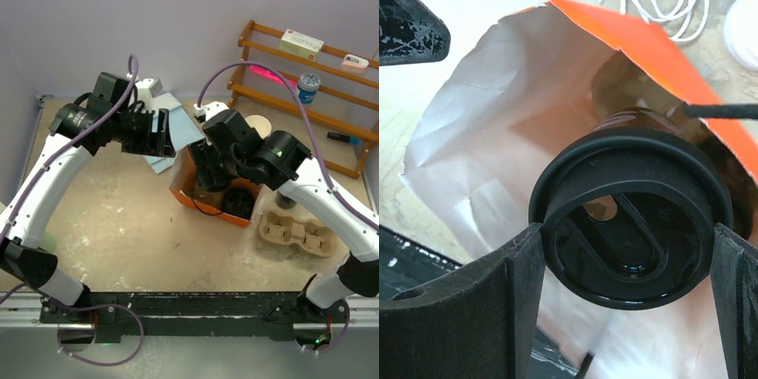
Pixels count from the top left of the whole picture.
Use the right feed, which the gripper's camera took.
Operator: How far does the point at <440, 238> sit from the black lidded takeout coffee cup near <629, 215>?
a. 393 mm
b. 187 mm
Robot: a
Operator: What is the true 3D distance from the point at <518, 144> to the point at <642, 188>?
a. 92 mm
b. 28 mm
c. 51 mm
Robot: a
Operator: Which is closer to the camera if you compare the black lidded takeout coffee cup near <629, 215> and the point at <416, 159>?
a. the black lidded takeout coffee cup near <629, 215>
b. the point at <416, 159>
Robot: a
